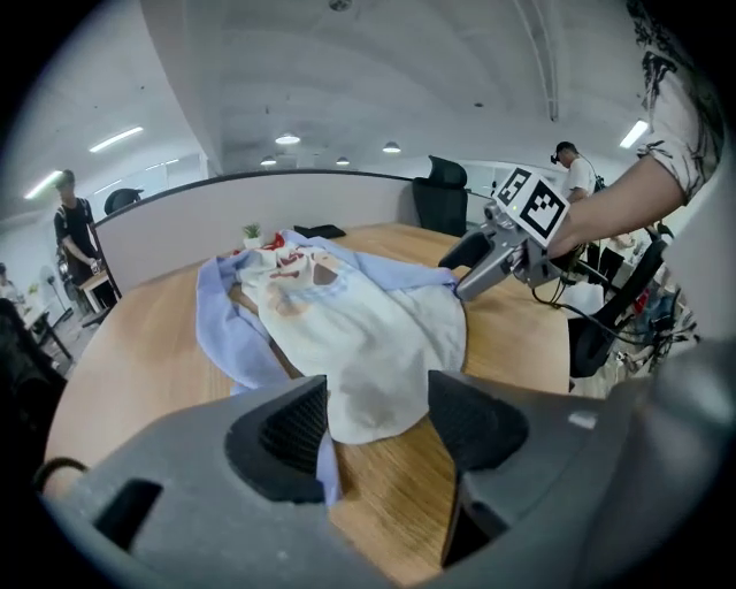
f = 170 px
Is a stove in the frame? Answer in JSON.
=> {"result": false}
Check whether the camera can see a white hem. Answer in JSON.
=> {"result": true}
